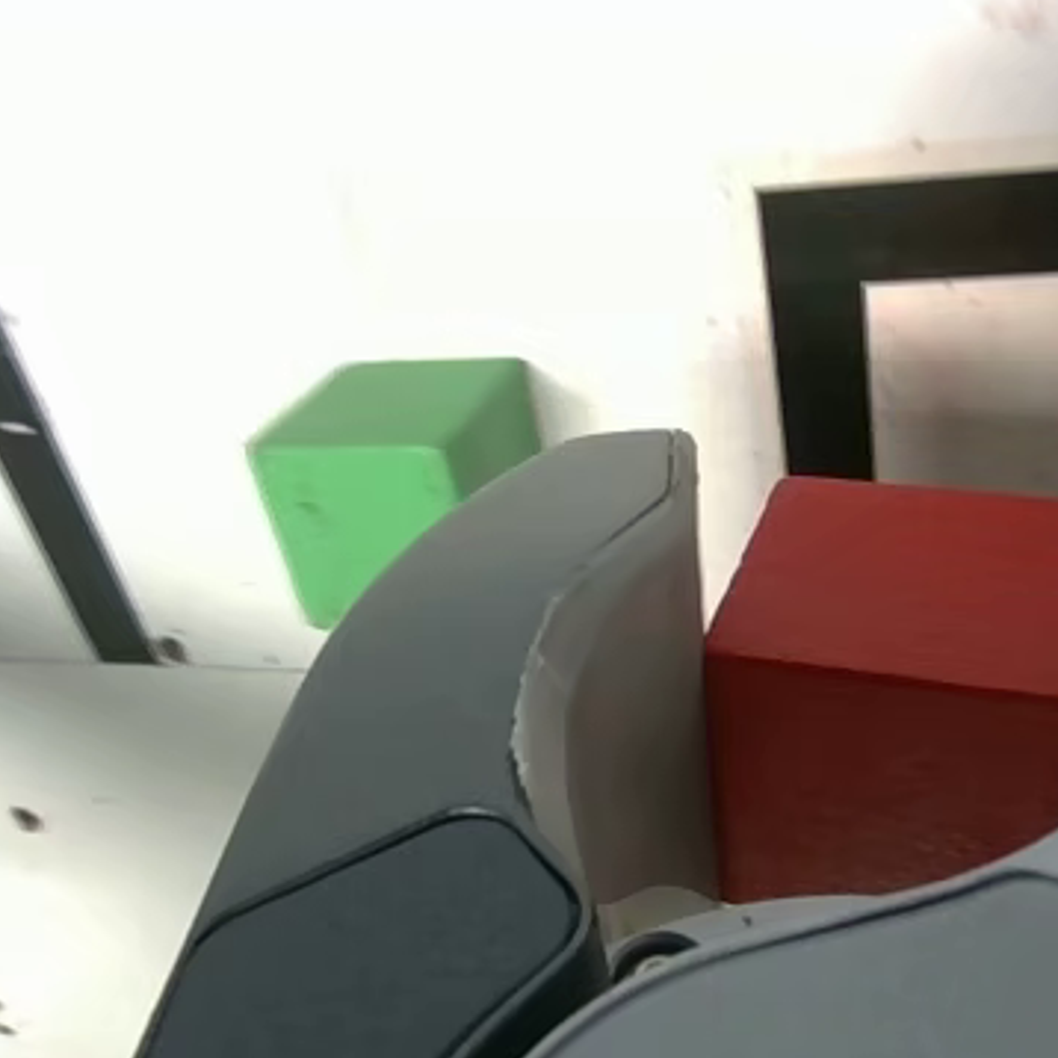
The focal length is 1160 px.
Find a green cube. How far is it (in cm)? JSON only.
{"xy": [388, 444], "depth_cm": 20.1}
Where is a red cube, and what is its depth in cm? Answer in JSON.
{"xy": [920, 787], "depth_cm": 12.1}
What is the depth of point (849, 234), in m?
0.203
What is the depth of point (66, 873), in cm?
36.0
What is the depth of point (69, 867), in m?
0.358
